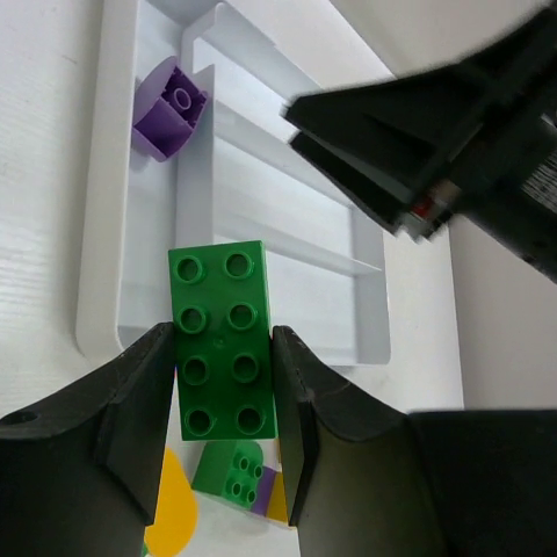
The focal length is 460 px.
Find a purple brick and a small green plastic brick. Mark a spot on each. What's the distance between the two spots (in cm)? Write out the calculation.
Purple brick: at (265, 486), depth ≈ 31.3 cm
Small green plastic brick: at (229, 472), depth ≈ 28.9 cm
Offset in the image plane ≈ 3.1 cm
Depth offset = 31.3 − 28.9 = 2.4 cm
Distance = √(offset in the image plane² + depth offset²) = √(3.1² + 2.4²) = 3.9 cm
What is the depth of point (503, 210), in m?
0.21
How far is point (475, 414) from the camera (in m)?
0.03
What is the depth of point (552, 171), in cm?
20.3
